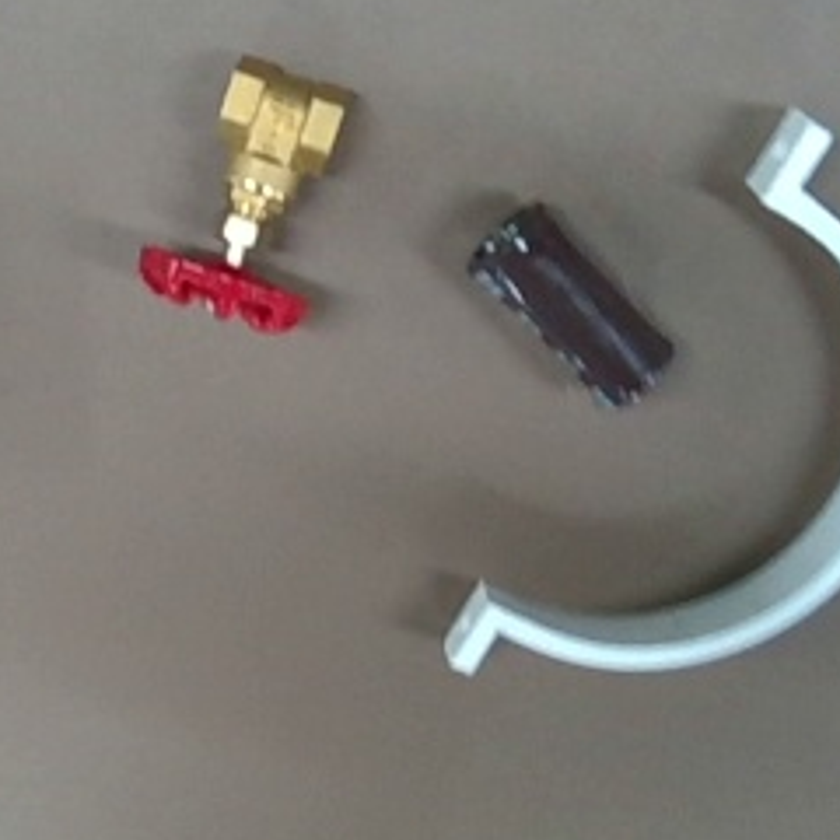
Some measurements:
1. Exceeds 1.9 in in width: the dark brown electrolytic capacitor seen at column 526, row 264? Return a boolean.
false
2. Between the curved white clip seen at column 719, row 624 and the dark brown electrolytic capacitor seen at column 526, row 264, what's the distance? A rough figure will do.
5 in
